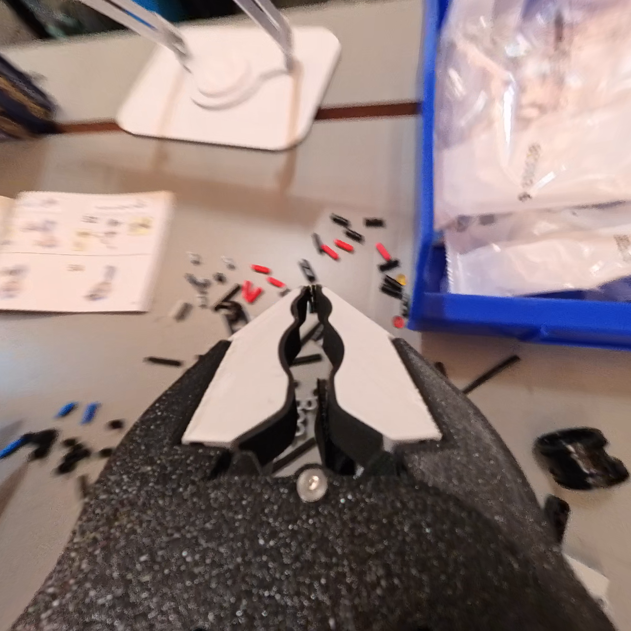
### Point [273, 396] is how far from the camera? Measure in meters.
0.074

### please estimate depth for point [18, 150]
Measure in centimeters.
32.5

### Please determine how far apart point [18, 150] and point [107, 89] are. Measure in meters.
0.132

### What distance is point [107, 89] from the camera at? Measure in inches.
13.1

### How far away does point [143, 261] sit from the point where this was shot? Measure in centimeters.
24.4

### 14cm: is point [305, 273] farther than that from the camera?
Yes

